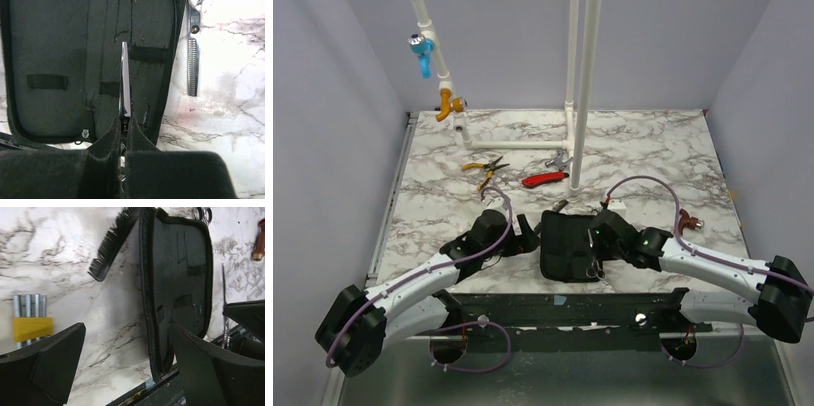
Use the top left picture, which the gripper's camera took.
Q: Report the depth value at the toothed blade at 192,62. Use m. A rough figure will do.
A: Depth: 0.18 meters.
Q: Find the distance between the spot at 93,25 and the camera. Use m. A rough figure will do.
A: The depth is 0.19 meters.
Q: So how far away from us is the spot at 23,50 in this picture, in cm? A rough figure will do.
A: I'd estimate 18 centimeters.
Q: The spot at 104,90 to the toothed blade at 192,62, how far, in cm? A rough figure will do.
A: Close to 11 centimeters.
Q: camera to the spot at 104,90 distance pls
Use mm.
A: The camera is 207 millimeters from the spot at 104,90.
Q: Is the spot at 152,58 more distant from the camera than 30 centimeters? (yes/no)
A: No.
